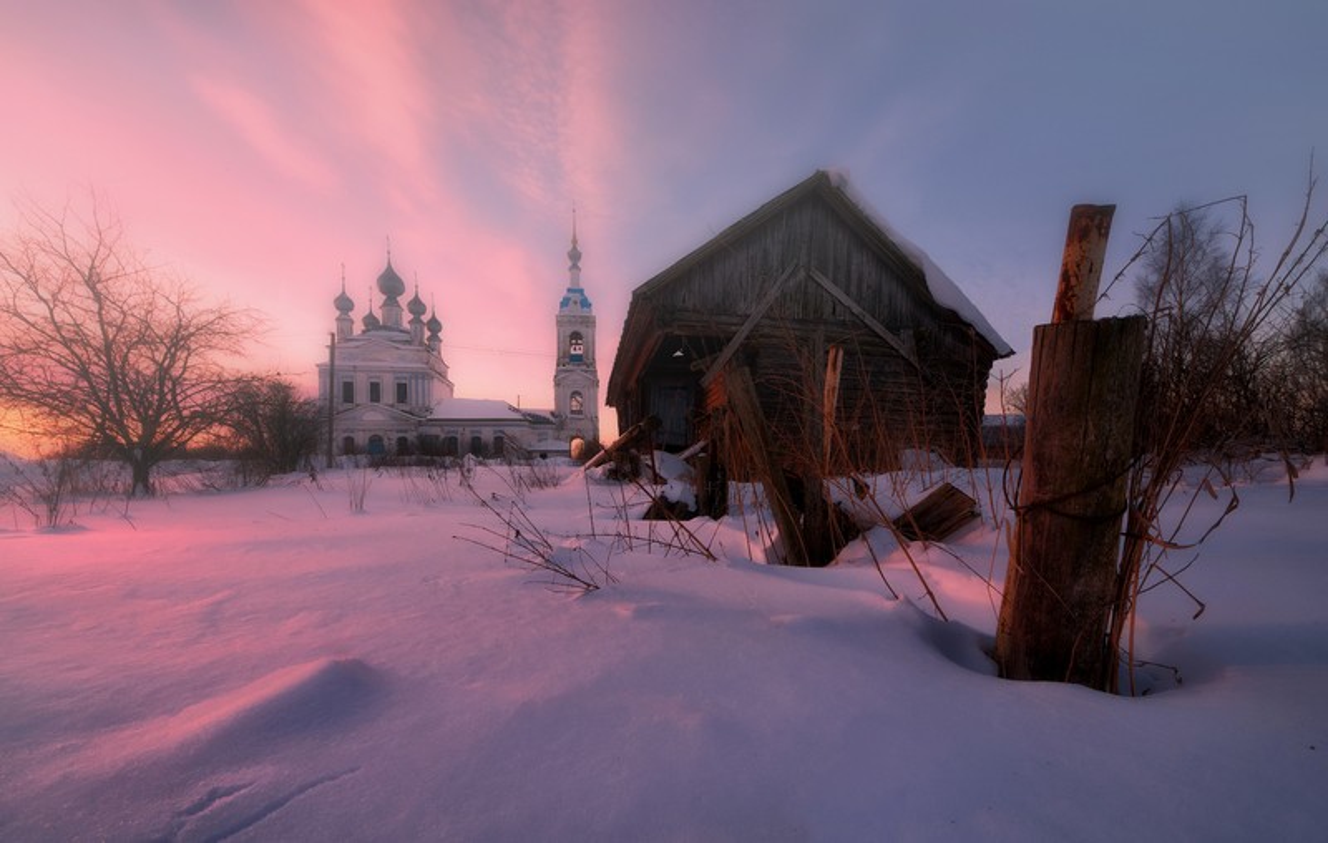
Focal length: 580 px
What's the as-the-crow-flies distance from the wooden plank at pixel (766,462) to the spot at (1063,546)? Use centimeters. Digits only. 154.0
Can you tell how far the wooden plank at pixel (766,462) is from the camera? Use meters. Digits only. 3.434
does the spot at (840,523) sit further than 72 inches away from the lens Yes.
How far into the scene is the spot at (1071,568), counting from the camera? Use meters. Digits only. 2.227
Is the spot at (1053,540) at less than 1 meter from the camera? No.
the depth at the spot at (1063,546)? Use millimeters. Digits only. 2222
